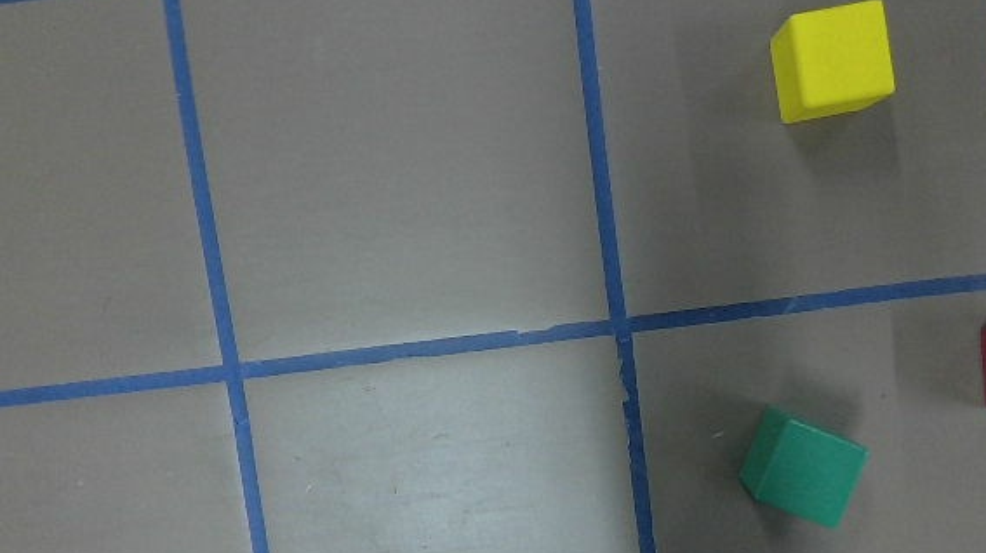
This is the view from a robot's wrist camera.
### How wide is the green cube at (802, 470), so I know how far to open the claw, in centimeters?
6.1 cm

